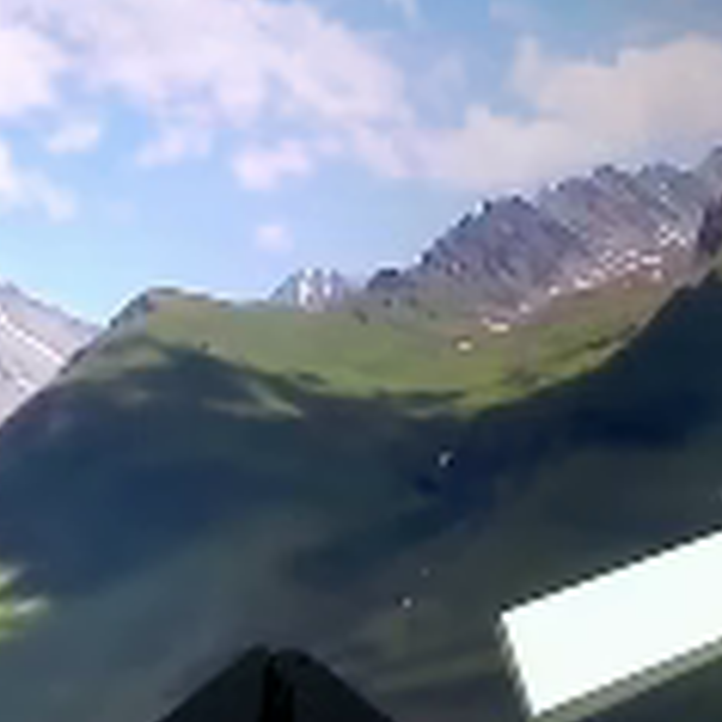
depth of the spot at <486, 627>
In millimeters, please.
About 534 millimeters.
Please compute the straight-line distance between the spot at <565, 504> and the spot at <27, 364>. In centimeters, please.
About 21.1 centimeters.
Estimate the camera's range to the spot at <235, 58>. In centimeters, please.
About 52.7 centimeters.
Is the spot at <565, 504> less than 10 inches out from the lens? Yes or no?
No.
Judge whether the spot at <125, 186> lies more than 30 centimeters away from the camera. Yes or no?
Yes.
